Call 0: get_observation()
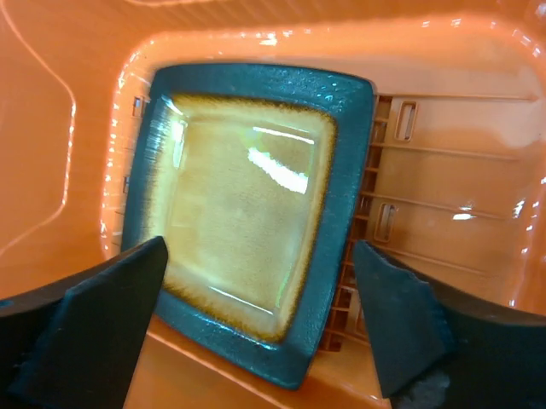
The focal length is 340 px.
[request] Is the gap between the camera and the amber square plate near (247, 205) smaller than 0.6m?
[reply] Yes.
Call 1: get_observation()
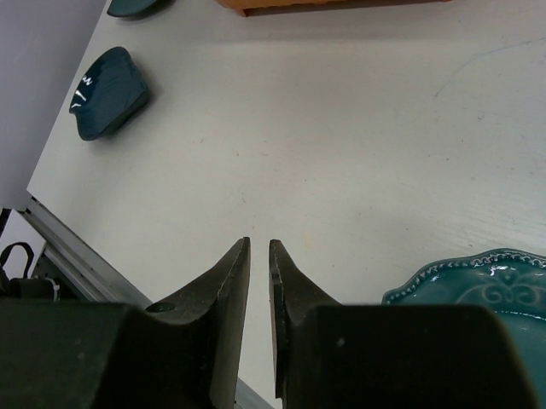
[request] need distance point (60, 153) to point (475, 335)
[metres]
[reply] Approximately 0.748m.
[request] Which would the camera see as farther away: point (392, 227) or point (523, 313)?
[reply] Point (392, 227).
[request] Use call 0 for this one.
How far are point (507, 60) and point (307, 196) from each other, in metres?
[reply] Approximately 0.131m.
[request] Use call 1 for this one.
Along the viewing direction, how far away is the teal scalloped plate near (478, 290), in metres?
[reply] Approximately 0.212m.
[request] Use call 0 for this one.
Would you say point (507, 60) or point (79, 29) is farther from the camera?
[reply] Point (79, 29).
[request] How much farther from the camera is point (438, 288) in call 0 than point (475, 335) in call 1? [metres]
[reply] 0.058m.
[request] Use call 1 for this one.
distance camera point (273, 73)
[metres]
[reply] Approximately 0.378m.
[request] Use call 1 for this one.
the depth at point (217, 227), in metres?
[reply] Approximately 0.371m.
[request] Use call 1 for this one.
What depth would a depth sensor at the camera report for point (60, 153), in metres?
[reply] Approximately 0.634m.
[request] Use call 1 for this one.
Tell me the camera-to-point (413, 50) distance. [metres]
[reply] Approximately 0.293m.
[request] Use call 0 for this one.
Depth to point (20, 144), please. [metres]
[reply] Approximately 0.265m.
